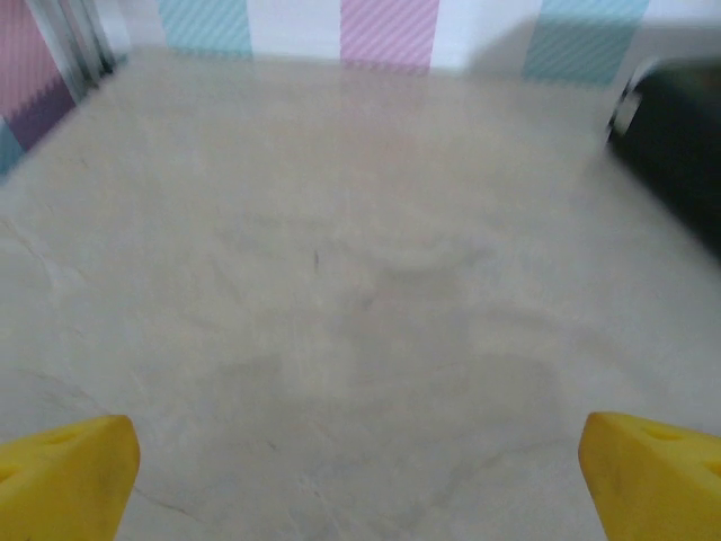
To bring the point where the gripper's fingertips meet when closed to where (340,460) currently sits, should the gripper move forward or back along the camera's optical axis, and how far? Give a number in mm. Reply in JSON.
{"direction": "forward", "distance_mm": 93}

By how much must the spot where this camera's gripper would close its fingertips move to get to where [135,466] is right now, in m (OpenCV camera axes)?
(-0.047, 0.006, 0.001)

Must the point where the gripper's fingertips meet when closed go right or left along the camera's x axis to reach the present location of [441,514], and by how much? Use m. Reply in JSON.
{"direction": "right", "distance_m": 0.033}

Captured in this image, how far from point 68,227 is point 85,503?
0.805ft

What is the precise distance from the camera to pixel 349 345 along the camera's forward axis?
0.731 ft

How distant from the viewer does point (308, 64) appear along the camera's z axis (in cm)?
43.0

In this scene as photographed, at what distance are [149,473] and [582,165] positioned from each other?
340 mm

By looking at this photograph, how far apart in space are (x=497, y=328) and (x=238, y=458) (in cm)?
14.1

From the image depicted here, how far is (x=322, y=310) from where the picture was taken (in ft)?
0.777

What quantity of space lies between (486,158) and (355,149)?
0.099 m

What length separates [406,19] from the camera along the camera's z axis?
0.399 metres

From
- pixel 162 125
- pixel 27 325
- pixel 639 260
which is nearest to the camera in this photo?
pixel 27 325

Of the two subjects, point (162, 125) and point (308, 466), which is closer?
point (308, 466)

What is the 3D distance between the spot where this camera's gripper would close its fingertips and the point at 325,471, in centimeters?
10.2

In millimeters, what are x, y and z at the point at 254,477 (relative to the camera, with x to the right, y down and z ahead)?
(-41, 84, 180)

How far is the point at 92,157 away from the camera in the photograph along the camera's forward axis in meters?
0.321

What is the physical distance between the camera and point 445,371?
21.4 centimetres

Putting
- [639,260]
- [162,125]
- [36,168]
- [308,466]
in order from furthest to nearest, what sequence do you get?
[162,125] → [36,168] → [639,260] → [308,466]

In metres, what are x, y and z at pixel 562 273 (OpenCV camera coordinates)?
(0.123, 0.001, 0.259)

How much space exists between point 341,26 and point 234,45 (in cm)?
10.9

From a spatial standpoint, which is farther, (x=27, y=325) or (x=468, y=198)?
(x=468, y=198)

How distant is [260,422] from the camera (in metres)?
0.196

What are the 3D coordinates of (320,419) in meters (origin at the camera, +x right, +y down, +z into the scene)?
(-0.015, 0.066, 0.197)

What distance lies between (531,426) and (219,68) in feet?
1.320

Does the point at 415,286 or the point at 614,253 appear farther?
the point at 614,253

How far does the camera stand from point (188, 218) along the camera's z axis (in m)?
0.281

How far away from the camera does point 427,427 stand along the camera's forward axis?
7.72 inches
